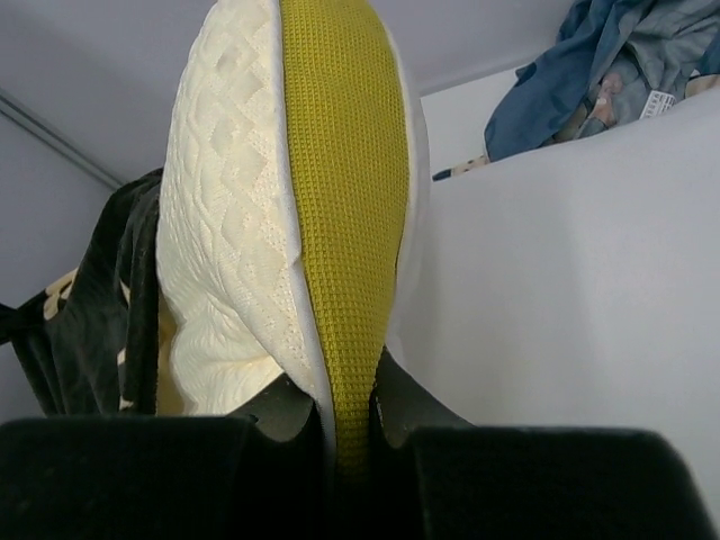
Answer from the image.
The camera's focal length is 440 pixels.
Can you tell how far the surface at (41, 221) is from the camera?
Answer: 84.7 centimeters
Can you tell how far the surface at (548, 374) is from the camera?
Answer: 29.3 centimeters
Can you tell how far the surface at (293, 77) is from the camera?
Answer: 10.9 centimeters
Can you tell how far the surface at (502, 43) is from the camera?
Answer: 63.4 centimeters
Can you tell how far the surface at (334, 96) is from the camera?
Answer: 10.7 centimeters
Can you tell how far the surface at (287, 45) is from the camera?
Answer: 11.2 centimeters
